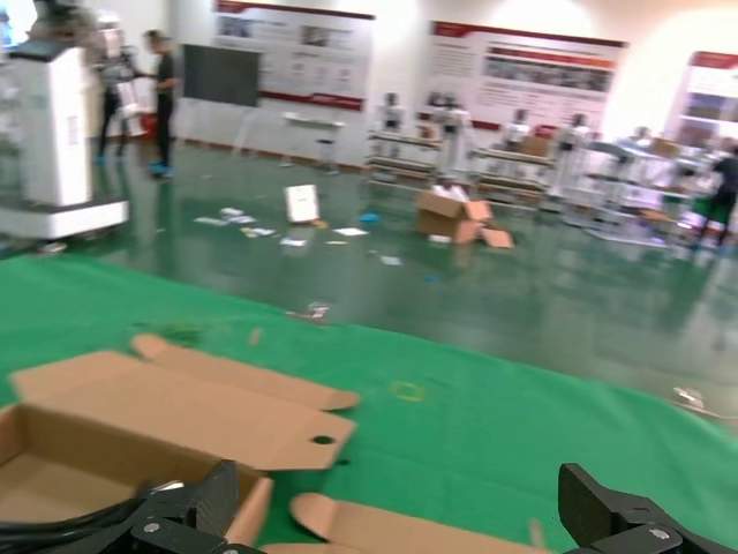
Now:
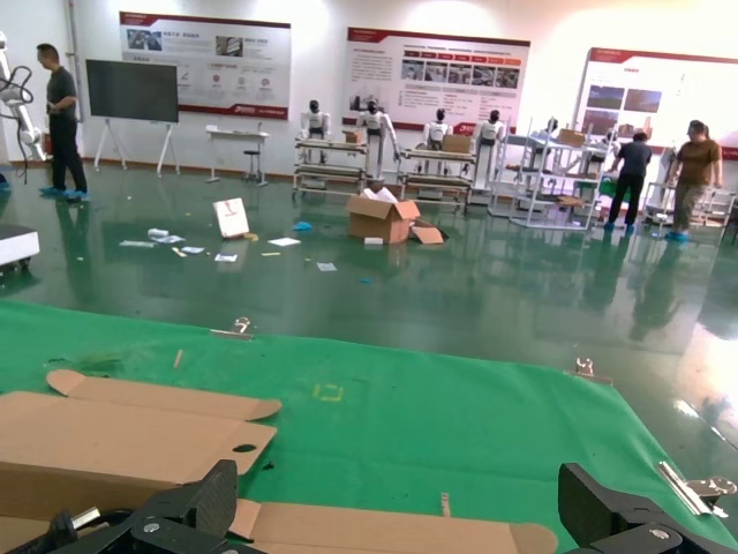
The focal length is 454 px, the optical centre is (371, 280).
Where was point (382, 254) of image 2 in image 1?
[447, 253]
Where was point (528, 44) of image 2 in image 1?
[625, 45]
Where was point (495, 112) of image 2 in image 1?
[579, 116]
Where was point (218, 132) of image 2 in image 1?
[295, 119]
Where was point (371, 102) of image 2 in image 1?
[449, 98]
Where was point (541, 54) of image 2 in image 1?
[638, 57]
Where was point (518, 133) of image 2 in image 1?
[602, 139]
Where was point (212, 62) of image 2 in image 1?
[296, 51]
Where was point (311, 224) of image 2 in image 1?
[379, 217]
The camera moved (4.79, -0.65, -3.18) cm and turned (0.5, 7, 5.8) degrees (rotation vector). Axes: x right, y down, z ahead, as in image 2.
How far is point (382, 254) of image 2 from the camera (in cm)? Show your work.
Match in image 1: (447, 253)
Lens distortion: small
With the camera's turn undone = (447, 253) rotated by (-0.5, -7, -5.8) degrees = (388, 253)
Shift in x = 388 - 382 = 6 px, too small to triangulate
Estimated depth ≈ 363.1 cm
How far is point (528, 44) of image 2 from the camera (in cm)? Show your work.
Match in image 1: (625, 45)
Lens distortion: small
With the camera's turn undone = (625, 45) rotated by (-0.5, -7, -5.8) degrees = (533, 42)
Shift in x = 533 - 528 = 5 px, too small to triangulate
Estimated depth ≈ 477.8 cm
